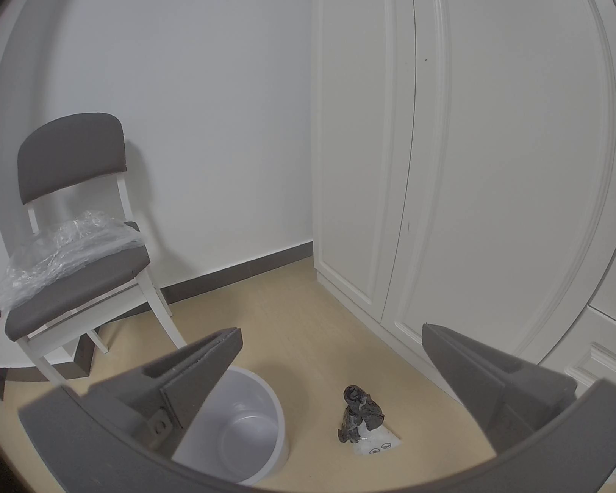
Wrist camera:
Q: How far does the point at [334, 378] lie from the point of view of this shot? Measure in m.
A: 0.524 meters
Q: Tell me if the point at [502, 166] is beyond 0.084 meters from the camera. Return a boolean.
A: true
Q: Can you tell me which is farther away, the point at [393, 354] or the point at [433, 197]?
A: the point at [393, 354]
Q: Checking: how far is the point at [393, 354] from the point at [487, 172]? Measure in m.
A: 0.591 meters
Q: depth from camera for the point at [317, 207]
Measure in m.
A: 0.714 meters
